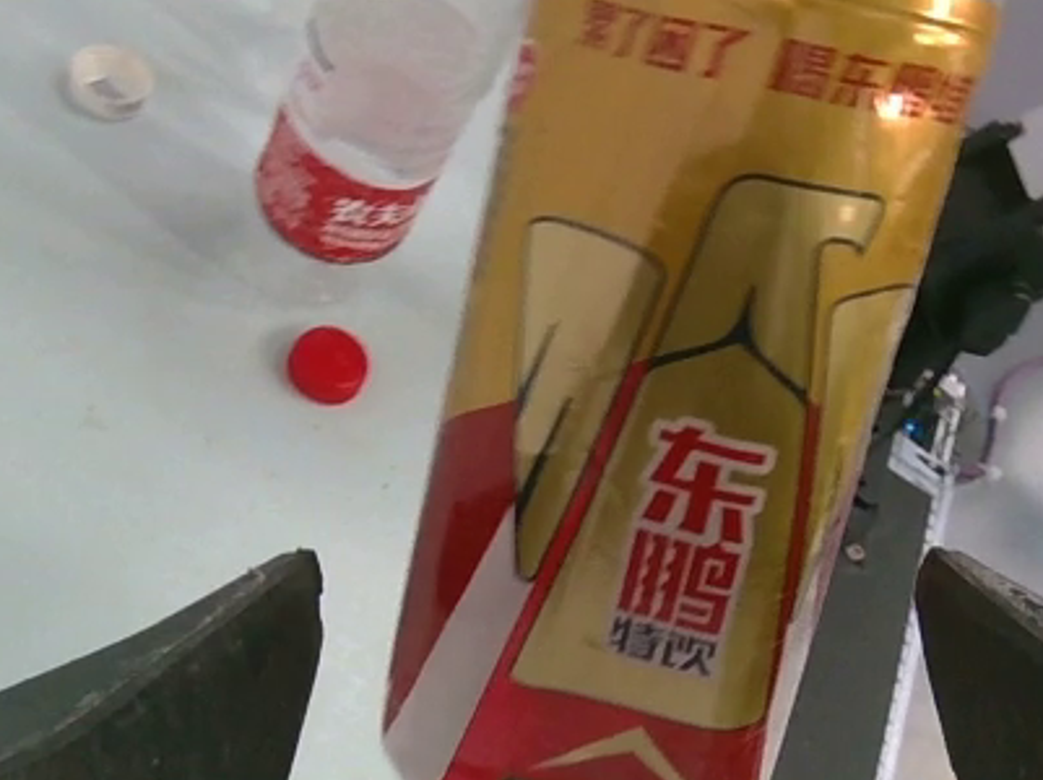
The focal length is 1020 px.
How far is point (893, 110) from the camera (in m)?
0.113
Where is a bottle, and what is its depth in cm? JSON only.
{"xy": [758, 42], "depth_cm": 10.9}
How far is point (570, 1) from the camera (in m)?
0.116
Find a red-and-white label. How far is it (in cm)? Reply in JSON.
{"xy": [329, 217], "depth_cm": 37.3}
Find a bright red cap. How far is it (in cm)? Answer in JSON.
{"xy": [329, 360], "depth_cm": 41.2}
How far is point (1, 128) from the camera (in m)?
0.398
